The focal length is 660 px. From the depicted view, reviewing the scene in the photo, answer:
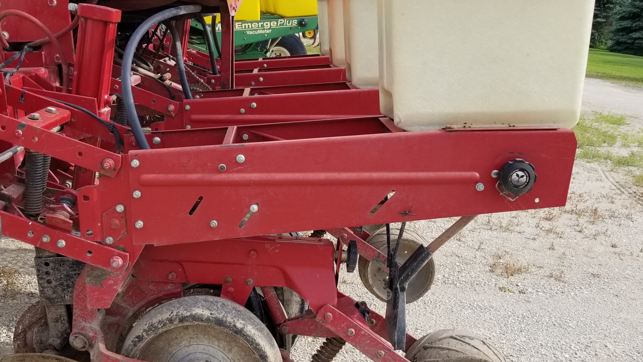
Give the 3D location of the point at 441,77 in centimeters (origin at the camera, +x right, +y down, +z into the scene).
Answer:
(38, -32, 212)

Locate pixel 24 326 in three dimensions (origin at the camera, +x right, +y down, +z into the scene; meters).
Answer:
(-1.29, 0.63, 2.82)

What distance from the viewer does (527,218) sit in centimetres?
567

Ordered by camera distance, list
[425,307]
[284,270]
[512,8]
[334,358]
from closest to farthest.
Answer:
1. [512,8]
2. [284,270]
3. [334,358]
4. [425,307]

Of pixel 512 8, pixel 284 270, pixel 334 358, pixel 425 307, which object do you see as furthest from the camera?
pixel 425 307

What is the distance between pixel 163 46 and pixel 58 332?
2.96 metres

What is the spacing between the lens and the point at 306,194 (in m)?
2.18

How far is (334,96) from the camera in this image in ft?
11.3

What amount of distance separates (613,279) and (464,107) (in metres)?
2.88

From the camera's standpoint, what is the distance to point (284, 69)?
17.6 feet

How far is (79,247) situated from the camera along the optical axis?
217 centimetres

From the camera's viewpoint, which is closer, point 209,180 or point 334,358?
point 209,180

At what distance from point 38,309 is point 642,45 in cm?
2706

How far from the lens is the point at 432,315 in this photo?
3887mm

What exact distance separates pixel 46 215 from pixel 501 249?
3.54 metres

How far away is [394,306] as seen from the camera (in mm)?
2633

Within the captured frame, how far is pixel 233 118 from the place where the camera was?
10.3ft

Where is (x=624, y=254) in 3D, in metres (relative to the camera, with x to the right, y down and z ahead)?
(2.23, 0.54, 4.91)

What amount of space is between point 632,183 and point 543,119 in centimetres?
523

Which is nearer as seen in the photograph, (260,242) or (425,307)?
(260,242)

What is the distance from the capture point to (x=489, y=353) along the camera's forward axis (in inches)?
97.3

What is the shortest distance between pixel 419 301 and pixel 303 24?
7.60m

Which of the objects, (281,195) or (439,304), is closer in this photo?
(281,195)
